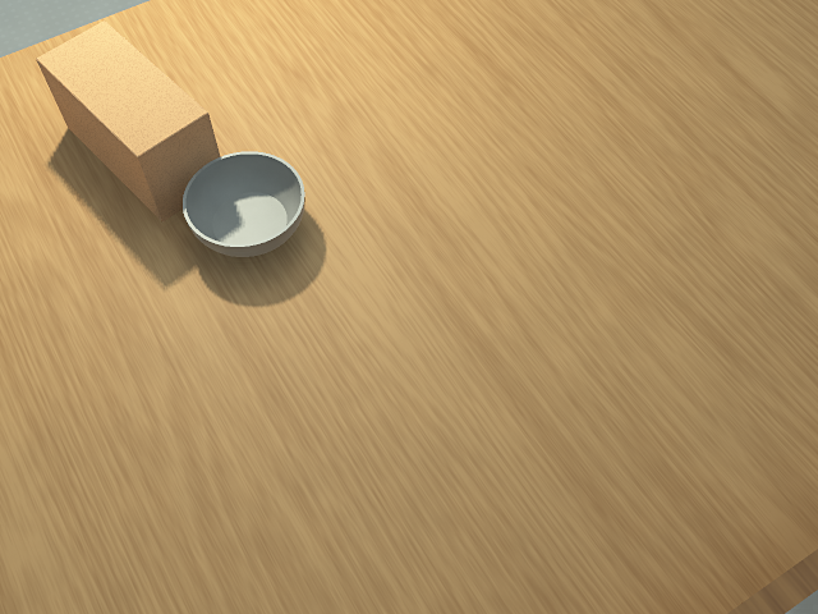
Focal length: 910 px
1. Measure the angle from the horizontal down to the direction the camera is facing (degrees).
58
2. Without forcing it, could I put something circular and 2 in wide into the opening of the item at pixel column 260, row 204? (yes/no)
yes
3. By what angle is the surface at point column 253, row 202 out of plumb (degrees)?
90
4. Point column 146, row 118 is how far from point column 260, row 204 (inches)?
5
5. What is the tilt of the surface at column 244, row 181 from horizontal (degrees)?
50
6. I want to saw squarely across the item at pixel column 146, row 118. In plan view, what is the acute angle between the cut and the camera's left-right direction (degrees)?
43
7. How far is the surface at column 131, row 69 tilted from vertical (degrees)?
90
